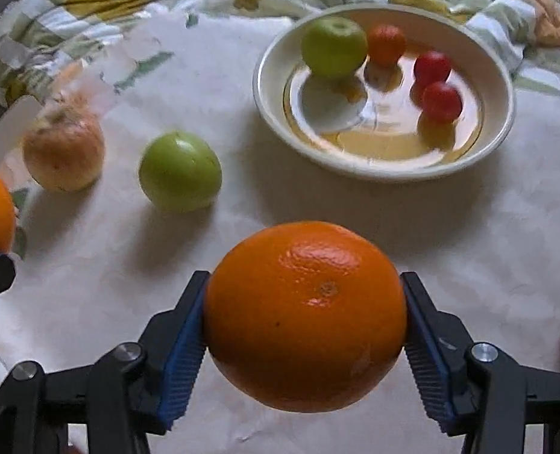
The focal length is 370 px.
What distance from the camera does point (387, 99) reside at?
26.9 cm

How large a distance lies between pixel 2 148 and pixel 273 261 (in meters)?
0.37

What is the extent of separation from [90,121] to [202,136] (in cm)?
9.2

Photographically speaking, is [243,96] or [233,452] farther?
[243,96]

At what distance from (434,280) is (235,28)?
32.2 centimetres

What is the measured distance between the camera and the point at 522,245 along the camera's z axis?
0.20 metres

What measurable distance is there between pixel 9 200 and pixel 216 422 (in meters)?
0.15

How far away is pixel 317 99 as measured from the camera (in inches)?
10.96

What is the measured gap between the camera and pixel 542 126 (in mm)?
243

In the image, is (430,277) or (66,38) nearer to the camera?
(430,277)

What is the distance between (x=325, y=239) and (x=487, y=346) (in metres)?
0.05

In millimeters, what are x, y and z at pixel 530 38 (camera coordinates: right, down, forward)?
(493, -359, 535)

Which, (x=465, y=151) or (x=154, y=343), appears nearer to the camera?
(x=154, y=343)

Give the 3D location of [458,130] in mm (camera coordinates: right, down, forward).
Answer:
(131, -69, 244)

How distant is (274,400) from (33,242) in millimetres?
269

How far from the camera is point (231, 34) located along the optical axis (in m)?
0.35

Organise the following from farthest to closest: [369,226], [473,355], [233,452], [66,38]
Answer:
[66,38], [369,226], [233,452], [473,355]

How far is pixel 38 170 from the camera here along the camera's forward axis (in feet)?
0.78

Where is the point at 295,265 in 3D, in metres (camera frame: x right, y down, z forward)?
(0.004, 0.010, 0.092)

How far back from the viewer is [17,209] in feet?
0.93

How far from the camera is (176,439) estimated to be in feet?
0.60

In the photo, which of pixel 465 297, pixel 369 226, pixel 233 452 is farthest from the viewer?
pixel 369 226

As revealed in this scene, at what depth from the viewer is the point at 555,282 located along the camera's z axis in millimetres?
188
